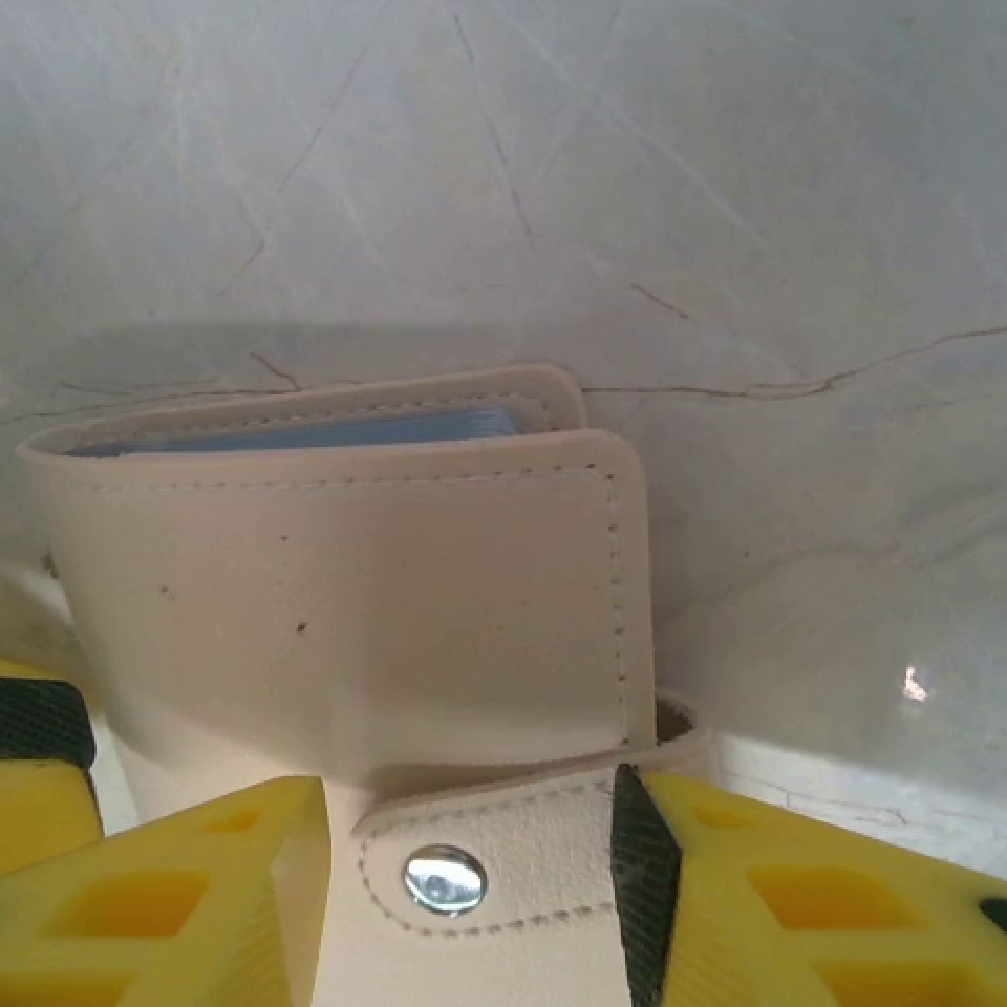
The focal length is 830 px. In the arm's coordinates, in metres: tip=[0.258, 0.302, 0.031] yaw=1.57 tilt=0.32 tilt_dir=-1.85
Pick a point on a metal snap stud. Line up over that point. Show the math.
Metal snap stud: at (443, 877)
Going straight down, the gripper lands at: (477, 808)
Offset right in the image ≈ -0.004 m
Offset up in the image ≈ -0.011 m
Image right, in the arm's axes = (cos(yaw), sin(yaw)) = (cos(1.57), sin(1.57)) = (0.001, 1.000)
Image up, in the arm's axes = (-sin(yaw), cos(yaw)) = (-1.000, 0.001)
Move = offset right * image right + offset up * image up = -0.004 * (0.001, 1.000) + (-0.011) * (-1.000, 0.001) = (0.011, -0.004) m
Target = tip + move = (0.258, 0.302) + (0.011, -0.004) = (0.269, 0.298) m
Length of the move = sqrt(0.011^2 + (-0.004)^2) = 0.012 m
Lined up already (within 0.02 m)? 0.012 < 0.02, so yes
